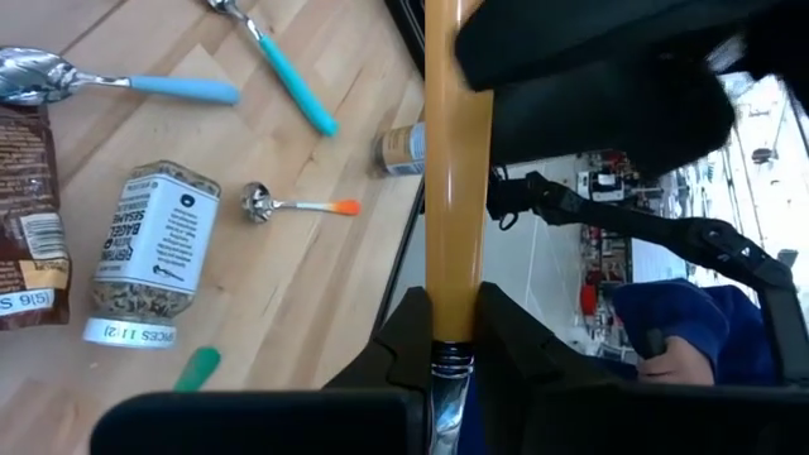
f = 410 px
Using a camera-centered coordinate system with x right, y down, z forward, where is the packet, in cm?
[-19.5, -2.1, 20.7]
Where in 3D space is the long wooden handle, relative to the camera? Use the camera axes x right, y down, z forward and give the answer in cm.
[1.2, -1.0, 10.1]
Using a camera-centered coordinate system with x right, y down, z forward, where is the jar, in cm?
[-14.3, 0.9, 23.0]
